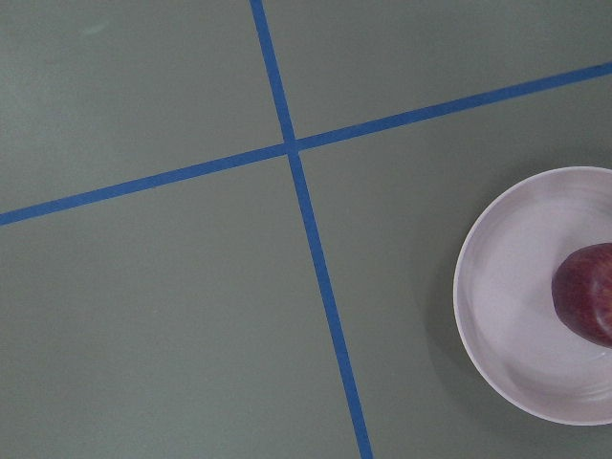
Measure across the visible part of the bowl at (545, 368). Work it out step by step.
Physical size ≈ 18.4 cm
Opposite edges: (532, 177), (532, 413)
Size in pixels = 413 − 177 = 236 px
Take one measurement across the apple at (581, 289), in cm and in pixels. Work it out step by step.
Physical size ≈ 6.4 cm
Opposite edges: (581, 249), (581, 336)
Size in pixels = 336 − 249 = 87 px
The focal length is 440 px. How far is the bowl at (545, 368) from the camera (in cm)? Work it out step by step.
Depth = focal length × physical size ÷ size in pixels = 440 × 18.4 ÷ 236 = 34.3 cm
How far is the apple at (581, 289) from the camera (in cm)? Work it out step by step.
Depth = focal length × physical size ÷ size in pixels = 440 × 6.4 ÷ 87 = 32.4 cm
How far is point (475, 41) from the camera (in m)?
0.377
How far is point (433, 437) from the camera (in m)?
0.370
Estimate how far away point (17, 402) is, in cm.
38.3
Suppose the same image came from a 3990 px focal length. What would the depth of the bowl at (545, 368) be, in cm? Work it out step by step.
Depth = focal length × physical size ÷ size in pixels = 3990 × 18.4 ÷ 236 = 311.1 cm
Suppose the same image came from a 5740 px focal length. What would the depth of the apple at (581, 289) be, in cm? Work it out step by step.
Depth = focal length × physical size ÷ size in pixels = 5740 × 6.4 ÷ 87 = 422.3 cm
